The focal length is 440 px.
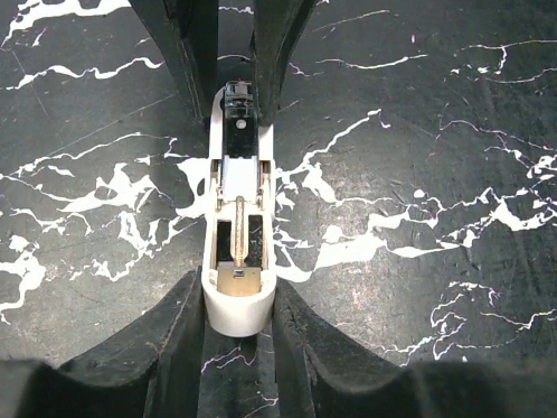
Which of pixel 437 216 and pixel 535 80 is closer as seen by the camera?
pixel 437 216

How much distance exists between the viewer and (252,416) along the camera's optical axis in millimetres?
166

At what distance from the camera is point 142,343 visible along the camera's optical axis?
0.085m

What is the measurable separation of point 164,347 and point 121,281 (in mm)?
102

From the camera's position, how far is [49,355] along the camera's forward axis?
0.164 meters

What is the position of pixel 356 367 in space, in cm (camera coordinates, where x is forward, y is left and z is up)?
(7.6, -1.3, -2.7)

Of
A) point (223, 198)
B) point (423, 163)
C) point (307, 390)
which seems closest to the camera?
point (307, 390)

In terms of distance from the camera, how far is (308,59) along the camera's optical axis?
8.43 inches

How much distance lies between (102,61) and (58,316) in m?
0.118

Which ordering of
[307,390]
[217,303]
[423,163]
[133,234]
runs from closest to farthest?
[307,390]
[217,303]
[133,234]
[423,163]

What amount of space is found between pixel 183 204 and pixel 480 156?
13.6 centimetres

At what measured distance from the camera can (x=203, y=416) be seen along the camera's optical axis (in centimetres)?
16.4

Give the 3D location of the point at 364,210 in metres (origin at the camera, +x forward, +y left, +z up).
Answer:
(0.195, -0.037, -0.001)

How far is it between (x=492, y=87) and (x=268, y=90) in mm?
122

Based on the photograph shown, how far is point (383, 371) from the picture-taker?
2.89 inches

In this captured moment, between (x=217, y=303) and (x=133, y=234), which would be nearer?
(x=217, y=303)

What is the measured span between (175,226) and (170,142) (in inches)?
1.53

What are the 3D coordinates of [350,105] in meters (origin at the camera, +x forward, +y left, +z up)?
(0.209, -0.033, 0.047)

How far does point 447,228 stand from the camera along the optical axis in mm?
196

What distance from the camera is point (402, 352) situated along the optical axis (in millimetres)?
179

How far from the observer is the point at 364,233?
0.192m

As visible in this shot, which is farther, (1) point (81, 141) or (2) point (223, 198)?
(1) point (81, 141)

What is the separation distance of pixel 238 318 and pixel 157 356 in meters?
0.052
